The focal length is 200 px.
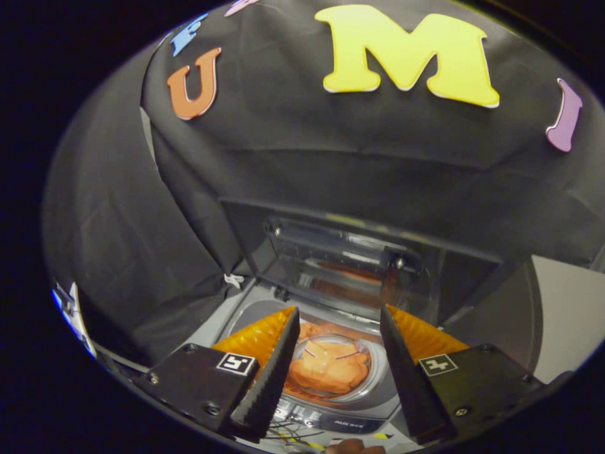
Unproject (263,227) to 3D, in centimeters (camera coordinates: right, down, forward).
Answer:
(-5.1, 0.1, 26.3)

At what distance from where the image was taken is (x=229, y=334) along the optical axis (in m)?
0.341

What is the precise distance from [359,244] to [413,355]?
0.148m

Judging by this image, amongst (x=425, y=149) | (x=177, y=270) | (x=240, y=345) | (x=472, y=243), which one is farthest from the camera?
(x=177, y=270)

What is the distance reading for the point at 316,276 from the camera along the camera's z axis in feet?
0.941

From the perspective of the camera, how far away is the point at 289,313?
0.456 feet

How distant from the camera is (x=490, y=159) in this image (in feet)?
0.898

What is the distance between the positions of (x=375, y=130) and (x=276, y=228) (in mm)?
323

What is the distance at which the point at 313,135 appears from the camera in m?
0.441

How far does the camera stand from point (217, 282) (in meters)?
1.143

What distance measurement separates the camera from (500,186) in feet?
0.982

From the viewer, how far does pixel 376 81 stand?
28.1cm

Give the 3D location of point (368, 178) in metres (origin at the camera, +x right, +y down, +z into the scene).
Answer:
(0.157, -0.139, 0.465)

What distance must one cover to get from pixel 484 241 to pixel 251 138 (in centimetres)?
78.3

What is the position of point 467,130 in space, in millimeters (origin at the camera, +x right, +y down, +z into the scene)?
(322, -237, 265)

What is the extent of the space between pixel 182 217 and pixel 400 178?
894mm

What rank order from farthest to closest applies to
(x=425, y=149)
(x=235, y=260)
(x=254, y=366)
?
(x=235, y=260) → (x=425, y=149) → (x=254, y=366)

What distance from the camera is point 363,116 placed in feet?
1.170

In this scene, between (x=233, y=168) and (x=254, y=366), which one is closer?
(x=254, y=366)

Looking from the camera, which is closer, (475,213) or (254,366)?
(254,366)

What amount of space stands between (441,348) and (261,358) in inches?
3.63

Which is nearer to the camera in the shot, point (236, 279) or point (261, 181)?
point (261, 181)

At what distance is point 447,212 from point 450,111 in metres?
0.303
